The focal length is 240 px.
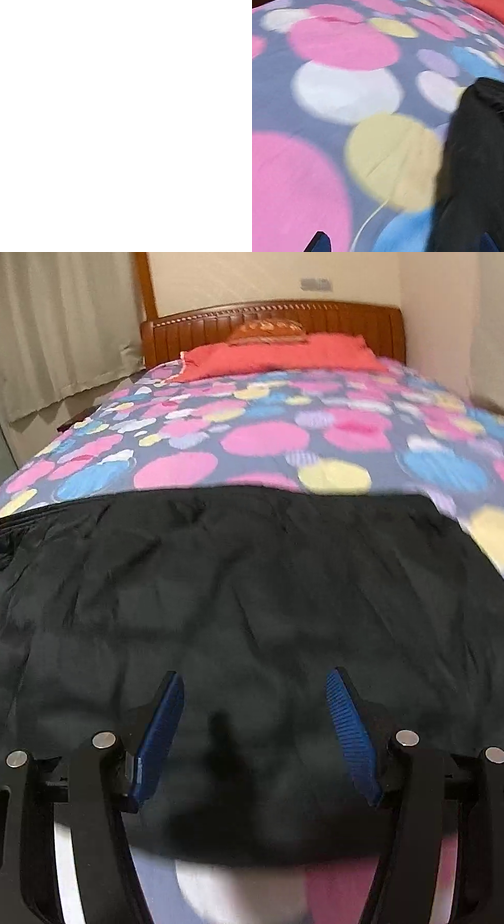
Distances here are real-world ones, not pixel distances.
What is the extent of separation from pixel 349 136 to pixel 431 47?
0.288m

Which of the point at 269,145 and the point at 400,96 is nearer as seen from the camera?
the point at 269,145

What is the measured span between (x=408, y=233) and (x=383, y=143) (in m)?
0.085

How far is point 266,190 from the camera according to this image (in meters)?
0.155

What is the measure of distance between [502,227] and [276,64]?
0.274 meters

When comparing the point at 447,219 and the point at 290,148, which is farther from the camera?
the point at 290,148

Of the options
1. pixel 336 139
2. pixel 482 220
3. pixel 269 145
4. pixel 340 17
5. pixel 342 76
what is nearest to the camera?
pixel 482 220

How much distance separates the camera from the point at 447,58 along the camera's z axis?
0.411 meters

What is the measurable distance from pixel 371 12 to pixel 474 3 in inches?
39.98

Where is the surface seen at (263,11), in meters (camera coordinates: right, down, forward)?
(-0.189, -0.195, 0.336)

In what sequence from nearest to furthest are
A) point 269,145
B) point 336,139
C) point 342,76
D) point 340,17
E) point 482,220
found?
point 482,220
point 269,145
point 336,139
point 342,76
point 340,17

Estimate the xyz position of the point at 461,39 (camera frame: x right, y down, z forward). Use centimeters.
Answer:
(20.0, -22.5, 55.6)

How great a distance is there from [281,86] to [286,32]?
4.71 inches

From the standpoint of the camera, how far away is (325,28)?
343mm

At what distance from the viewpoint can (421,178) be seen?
0.664 feet

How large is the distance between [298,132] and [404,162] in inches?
3.78

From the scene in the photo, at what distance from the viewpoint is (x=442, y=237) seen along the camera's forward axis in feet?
0.444

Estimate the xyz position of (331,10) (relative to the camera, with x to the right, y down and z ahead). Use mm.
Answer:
(-91, -220, 414)

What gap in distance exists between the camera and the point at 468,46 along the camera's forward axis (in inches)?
21.16

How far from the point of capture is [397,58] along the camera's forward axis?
34.3 centimetres

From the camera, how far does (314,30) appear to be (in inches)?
12.96

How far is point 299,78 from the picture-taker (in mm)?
249

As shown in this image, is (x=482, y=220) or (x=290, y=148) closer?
(x=482, y=220)
